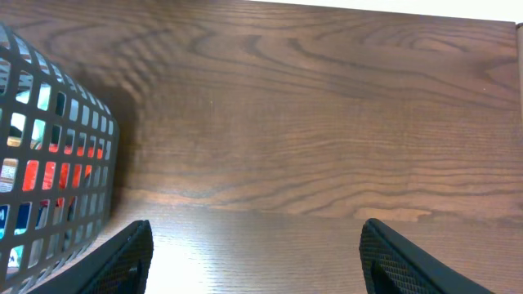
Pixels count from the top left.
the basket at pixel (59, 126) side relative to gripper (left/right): left
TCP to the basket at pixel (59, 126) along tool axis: 17 centimeters
